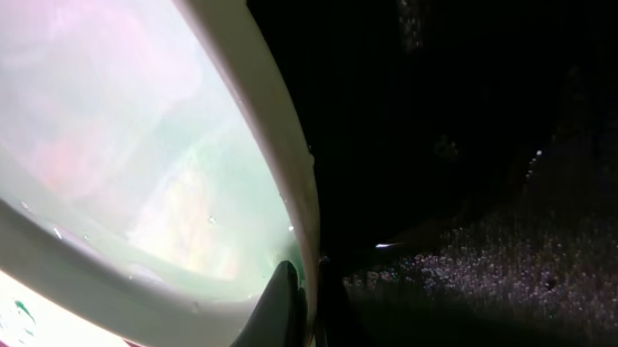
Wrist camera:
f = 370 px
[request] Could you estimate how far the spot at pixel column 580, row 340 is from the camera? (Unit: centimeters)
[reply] 9.1
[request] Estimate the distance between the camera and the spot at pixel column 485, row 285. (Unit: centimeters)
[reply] 8.9
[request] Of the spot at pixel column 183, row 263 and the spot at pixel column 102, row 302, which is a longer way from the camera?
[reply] spot at pixel column 102, row 302
